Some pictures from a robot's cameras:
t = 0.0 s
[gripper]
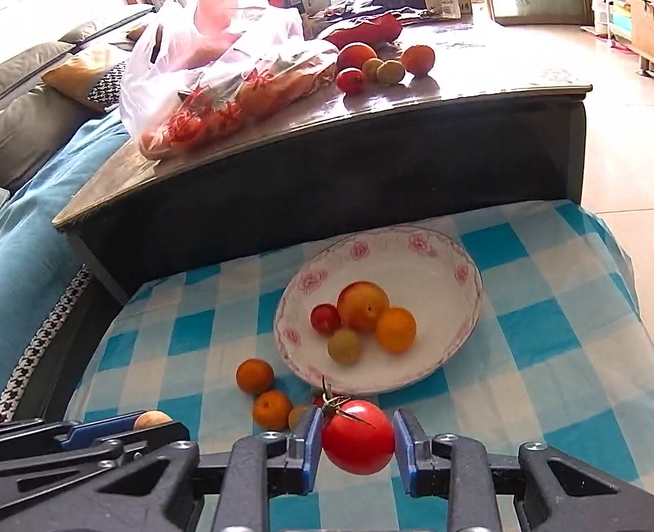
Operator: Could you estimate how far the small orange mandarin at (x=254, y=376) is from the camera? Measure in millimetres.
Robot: 332
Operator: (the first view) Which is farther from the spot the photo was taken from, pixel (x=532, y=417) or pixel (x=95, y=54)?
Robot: pixel (x=95, y=54)
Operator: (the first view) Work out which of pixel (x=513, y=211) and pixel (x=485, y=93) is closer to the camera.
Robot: pixel (x=485, y=93)
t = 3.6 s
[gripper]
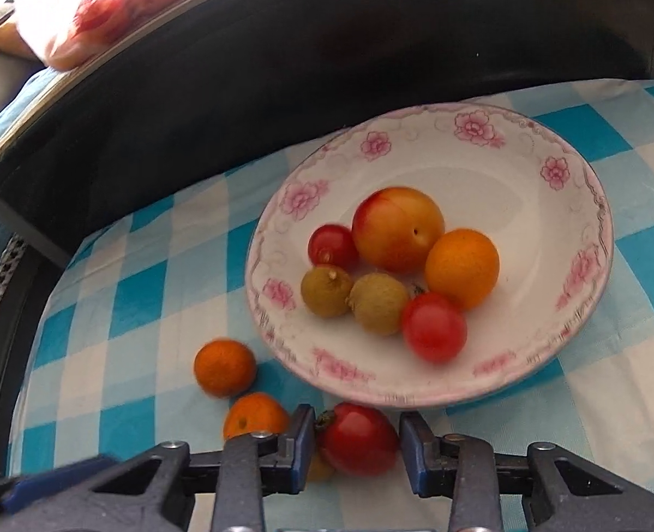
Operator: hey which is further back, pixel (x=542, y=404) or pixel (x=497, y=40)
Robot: pixel (x=497, y=40)
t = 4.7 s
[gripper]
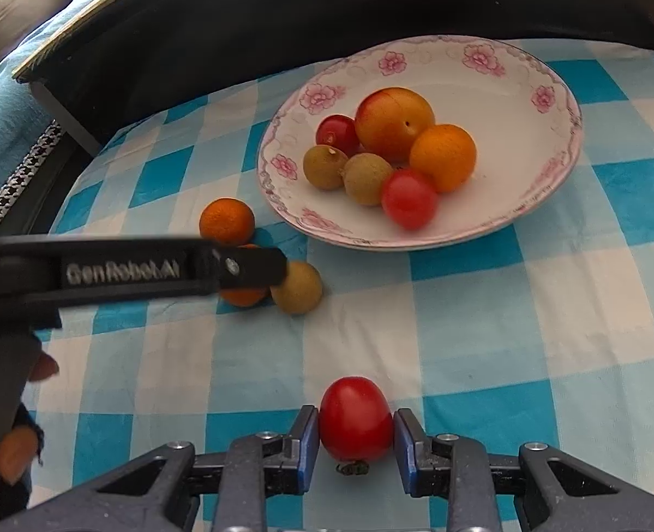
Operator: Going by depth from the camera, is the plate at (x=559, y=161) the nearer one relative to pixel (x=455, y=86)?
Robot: Yes.
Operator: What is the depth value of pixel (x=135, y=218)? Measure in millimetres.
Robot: 305
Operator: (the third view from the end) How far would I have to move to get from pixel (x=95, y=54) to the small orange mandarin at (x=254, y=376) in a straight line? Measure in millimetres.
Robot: 1539
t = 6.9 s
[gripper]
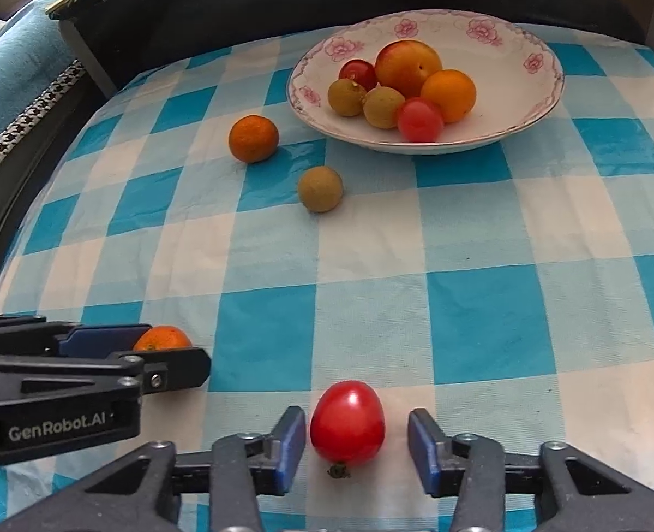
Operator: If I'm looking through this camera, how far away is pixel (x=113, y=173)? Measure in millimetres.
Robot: 316
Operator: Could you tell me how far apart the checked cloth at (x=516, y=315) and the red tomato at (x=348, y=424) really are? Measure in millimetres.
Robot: 96
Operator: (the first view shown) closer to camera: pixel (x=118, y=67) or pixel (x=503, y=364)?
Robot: pixel (x=503, y=364)
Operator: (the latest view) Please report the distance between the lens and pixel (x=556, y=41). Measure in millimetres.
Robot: 278
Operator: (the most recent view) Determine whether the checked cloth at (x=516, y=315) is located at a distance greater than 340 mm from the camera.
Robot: No.
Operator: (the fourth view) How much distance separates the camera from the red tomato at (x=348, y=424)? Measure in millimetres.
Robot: 126
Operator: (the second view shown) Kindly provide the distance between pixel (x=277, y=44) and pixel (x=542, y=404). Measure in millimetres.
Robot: 255
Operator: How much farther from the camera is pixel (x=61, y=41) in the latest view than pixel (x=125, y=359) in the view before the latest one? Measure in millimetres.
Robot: 162
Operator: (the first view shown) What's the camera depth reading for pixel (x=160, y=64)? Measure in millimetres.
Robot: 435
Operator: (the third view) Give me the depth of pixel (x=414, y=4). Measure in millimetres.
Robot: 260
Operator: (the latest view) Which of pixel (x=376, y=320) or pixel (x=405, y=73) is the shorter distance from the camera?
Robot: pixel (x=376, y=320)
